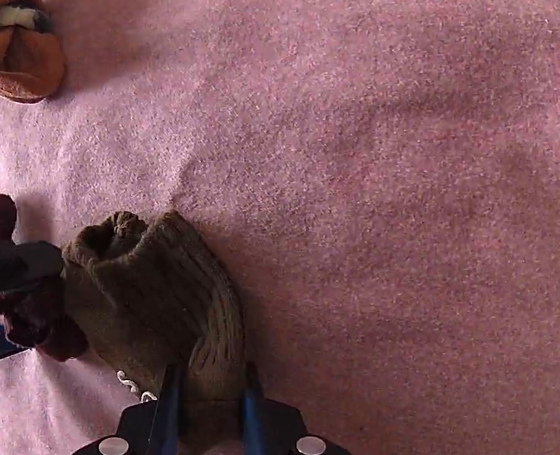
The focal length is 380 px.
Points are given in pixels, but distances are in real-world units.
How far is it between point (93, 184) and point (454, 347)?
143 millimetres

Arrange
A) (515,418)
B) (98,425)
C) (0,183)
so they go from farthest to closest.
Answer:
(0,183), (98,425), (515,418)

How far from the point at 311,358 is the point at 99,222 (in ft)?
0.310

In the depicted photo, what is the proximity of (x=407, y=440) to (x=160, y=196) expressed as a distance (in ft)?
0.390

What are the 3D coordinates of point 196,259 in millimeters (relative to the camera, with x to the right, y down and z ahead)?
(-26, 10, 117)

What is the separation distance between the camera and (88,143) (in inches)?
5.46

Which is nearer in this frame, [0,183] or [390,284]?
[390,284]

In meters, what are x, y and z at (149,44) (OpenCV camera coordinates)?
(-0.048, -0.075, 0.134)

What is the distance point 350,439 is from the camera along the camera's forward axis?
0.357ft

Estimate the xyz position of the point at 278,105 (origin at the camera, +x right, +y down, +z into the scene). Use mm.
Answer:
(1, -40, 120)

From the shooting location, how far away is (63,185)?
0.467 ft

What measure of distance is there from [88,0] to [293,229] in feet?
0.492

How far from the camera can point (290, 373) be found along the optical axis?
0.379 ft

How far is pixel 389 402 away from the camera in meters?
0.107

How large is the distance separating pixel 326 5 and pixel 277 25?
0.063ft

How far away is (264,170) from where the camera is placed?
121mm

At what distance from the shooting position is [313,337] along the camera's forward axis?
0.375 feet

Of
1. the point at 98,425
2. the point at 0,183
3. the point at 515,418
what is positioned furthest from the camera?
the point at 0,183

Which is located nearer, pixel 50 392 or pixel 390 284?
pixel 390 284

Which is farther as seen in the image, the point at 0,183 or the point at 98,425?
the point at 0,183

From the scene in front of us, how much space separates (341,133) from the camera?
0.115m

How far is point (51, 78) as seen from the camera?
14.0 cm

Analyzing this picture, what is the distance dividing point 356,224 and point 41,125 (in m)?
0.146
